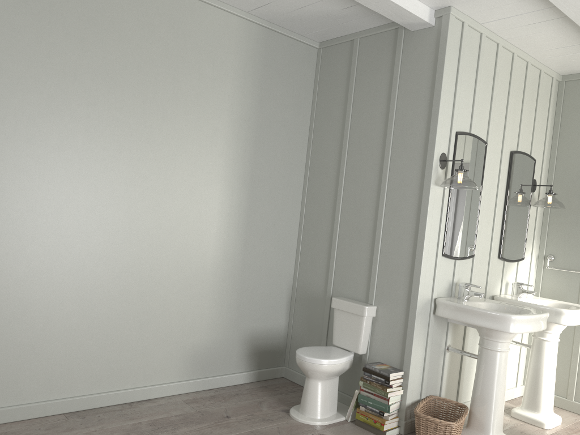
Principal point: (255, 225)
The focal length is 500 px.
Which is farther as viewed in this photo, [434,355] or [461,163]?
[434,355]

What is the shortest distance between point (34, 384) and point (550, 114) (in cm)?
441

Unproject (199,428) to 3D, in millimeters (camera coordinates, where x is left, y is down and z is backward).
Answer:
(341, 1235, -3042)

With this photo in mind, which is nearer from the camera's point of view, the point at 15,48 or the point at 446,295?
the point at 15,48

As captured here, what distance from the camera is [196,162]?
3.49 meters

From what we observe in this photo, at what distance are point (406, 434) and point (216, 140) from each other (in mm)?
2364

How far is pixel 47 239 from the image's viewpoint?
2913mm

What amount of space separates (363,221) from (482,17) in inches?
61.5

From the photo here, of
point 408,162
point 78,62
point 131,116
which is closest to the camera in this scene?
point 78,62

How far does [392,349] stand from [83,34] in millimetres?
2786

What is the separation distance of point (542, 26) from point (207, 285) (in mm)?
2890

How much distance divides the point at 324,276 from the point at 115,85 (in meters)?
2.05

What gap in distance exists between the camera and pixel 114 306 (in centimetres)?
320

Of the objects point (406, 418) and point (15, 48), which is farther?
point (406, 418)

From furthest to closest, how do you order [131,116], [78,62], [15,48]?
[131,116] → [78,62] → [15,48]

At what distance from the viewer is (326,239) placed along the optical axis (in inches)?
154

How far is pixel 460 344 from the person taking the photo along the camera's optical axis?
3.64 metres

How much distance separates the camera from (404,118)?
11.2 feet

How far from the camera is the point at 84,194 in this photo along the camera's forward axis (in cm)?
302

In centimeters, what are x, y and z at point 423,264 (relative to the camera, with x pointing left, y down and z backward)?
(-110, 26, -325)

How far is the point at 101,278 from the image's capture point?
123 inches

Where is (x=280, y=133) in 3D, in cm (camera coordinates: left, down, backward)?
(-20, -72, -395)

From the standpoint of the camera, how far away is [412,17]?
3200 mm
